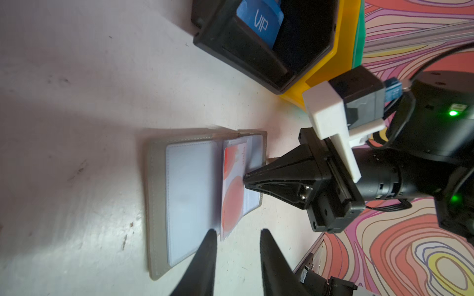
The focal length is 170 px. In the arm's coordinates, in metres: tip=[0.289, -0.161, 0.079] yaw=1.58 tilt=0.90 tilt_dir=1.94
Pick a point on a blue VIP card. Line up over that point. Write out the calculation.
Blue VIP card: pixel (260, 13)
Where the gripper would land: (176, 203)
Error right in the image ≈ 0.085 m
Error up in the image ≈ 0.153 m
Image right, in the arm's axes = (cos(yaw), sin(yaw)) = (cos(1.58), sin(1.58)) = (-0.009, 1.000)
Image up, in the arm's axes = (-sin(yaw), cos(yaw)) = (-1.000, -0.009)
Move = error right × image right + error up × image up = 0.085 × (-0.009, 1.000) + 0.153 × (-1.000, -0.009) = (-0.154, 0.084) m
New position = tip + move = (0.289, -0.161) + (-0.154, 0.084) = (0.135, -0.077) m
Distance to move = √((-0.154)² + 0.084²) = 0.175 m
Lined up before the move (within 0.02 m)? 0.175 ≥ 0.02, so no
